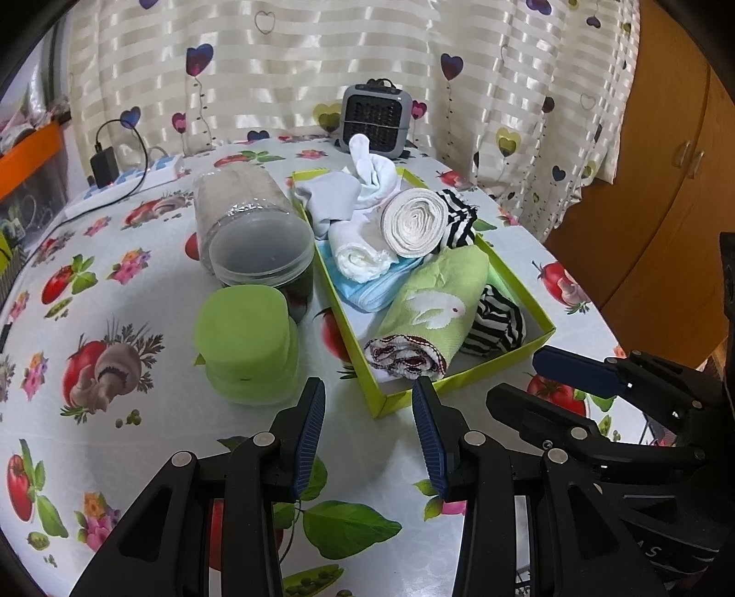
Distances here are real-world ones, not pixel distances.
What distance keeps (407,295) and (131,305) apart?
241 mm

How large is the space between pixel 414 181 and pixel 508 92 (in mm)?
441

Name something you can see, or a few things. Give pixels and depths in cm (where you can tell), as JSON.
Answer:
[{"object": "grey heater", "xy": [377, 117], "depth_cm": 39.0}, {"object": "lime-green box", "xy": [464, 374], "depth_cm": 15.7}, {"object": "wooden cabinet", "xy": [653, 184]}, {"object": "cream roll", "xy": [416, 223], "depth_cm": 17.7}, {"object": "clear jar", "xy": [262, 248]}, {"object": "green rabbit towel", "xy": [437, 299], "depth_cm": 16.8}]

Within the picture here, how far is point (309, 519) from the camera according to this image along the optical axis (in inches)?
4.77

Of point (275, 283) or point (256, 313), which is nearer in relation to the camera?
point (256, 313)

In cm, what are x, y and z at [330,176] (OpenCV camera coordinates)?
(-3.5, -12.9, 24.5)

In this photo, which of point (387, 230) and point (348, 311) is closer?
point (387, 230)

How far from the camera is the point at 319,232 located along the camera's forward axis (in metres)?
0.232

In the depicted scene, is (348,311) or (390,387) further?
(348,311)

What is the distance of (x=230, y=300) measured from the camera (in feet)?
0.438

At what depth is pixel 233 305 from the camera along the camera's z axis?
13.2cm

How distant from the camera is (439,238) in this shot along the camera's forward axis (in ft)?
0.588

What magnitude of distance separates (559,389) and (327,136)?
605mm

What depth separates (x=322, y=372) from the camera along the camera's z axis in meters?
0.182

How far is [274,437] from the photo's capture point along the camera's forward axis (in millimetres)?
77

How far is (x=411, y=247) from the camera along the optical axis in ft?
0.593

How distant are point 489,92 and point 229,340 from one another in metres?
0.621

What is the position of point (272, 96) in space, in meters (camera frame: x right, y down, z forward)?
(-0.183, -0.417, 0.408)
